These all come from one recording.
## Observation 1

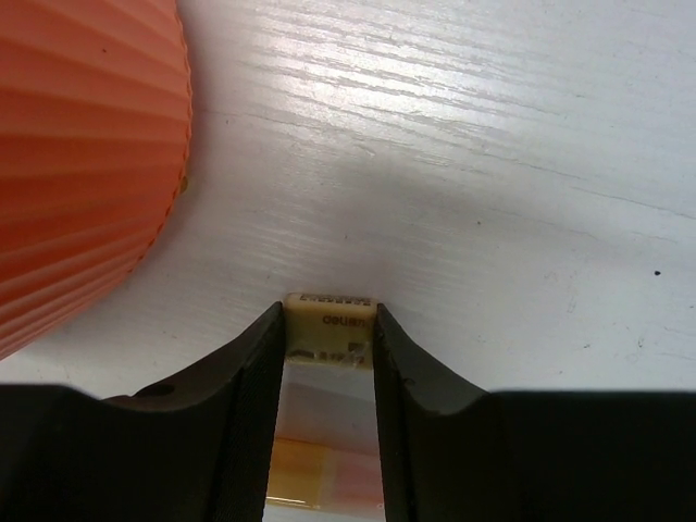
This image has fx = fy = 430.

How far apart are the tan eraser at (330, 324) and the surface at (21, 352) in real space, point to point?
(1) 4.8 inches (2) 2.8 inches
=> 1
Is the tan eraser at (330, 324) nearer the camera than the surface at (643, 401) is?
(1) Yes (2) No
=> 2
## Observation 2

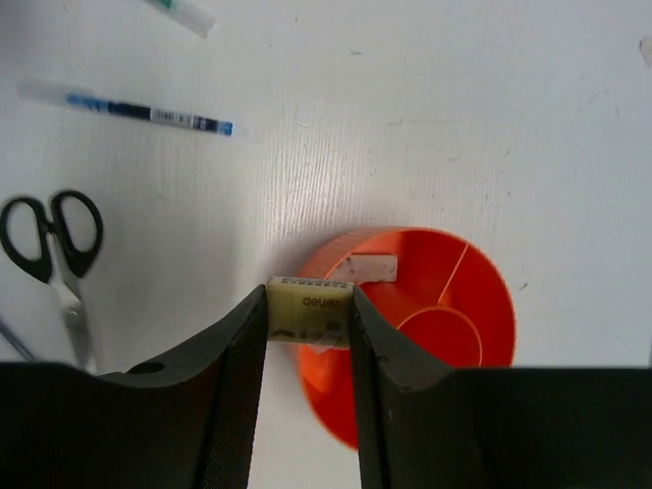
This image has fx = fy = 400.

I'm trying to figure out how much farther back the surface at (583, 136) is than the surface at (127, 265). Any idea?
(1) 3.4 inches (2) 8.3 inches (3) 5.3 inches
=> 1
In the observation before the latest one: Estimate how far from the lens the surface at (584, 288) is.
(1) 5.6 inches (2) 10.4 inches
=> 1
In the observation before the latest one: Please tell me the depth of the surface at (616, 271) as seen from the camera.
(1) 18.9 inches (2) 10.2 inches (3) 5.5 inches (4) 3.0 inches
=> 3
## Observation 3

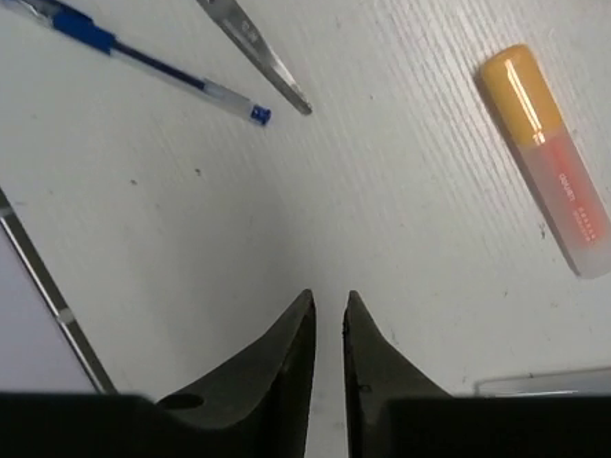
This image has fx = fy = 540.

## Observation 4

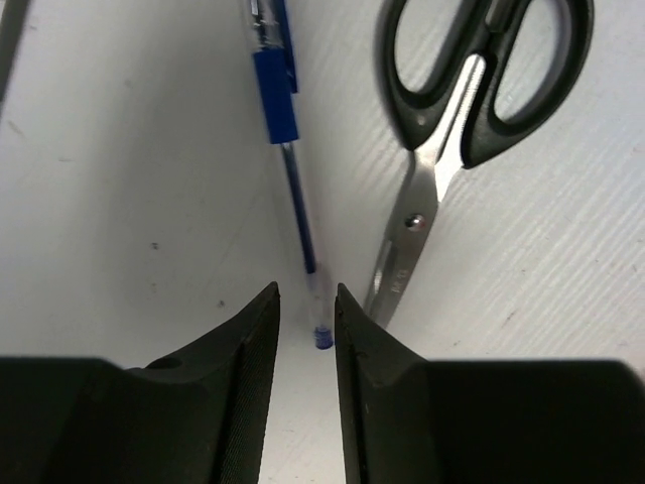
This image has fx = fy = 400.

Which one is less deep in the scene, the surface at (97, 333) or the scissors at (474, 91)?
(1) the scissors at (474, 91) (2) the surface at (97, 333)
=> 1
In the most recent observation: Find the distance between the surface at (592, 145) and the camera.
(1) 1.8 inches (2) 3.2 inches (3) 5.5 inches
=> 3
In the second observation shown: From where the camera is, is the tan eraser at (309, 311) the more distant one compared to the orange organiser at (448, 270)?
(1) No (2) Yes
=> 1
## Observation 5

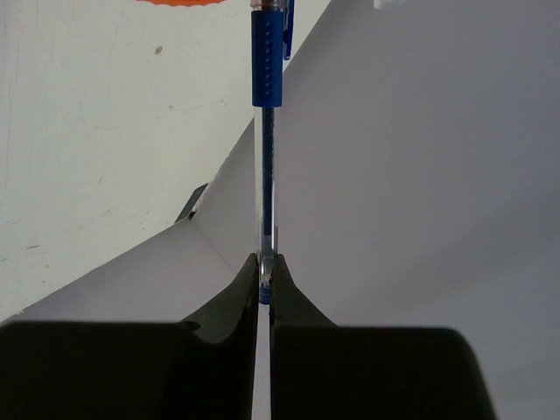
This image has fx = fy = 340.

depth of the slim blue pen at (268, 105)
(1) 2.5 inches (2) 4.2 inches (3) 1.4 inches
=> 2
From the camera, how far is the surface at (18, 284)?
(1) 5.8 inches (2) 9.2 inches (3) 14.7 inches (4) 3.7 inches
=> 3
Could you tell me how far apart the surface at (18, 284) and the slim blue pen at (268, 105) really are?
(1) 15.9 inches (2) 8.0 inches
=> 1
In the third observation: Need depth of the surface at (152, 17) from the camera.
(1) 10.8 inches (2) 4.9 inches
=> 1
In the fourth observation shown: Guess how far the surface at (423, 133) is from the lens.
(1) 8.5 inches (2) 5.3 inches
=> 2
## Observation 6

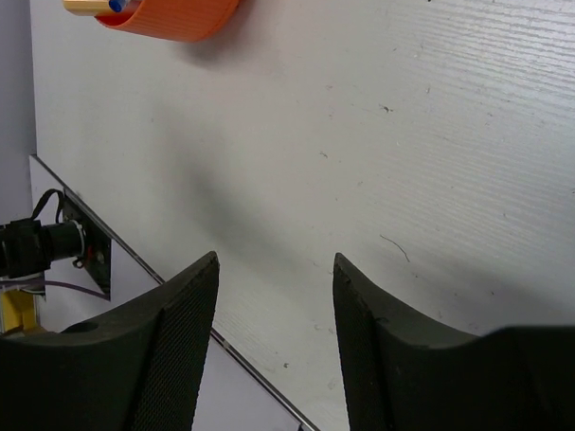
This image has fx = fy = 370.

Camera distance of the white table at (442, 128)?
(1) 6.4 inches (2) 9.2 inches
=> 2
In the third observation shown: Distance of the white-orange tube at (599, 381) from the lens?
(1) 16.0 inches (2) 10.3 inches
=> 2
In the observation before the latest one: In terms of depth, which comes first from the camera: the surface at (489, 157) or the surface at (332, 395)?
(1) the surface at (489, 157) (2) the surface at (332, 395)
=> 2
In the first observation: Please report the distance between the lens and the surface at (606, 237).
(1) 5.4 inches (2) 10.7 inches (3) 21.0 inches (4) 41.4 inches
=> 1
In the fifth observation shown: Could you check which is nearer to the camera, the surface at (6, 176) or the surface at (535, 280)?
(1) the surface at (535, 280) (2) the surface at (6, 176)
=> 2
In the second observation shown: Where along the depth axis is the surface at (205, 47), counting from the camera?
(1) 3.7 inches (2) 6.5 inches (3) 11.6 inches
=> 3
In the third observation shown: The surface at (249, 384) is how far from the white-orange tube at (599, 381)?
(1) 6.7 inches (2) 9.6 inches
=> 2
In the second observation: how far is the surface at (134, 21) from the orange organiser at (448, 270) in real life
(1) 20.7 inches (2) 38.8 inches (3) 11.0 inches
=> 3
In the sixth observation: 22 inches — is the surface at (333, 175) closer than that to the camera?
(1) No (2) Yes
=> 2
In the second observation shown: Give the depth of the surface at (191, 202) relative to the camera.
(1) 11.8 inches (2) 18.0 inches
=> 1
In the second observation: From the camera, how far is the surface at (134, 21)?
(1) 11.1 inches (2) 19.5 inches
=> 1
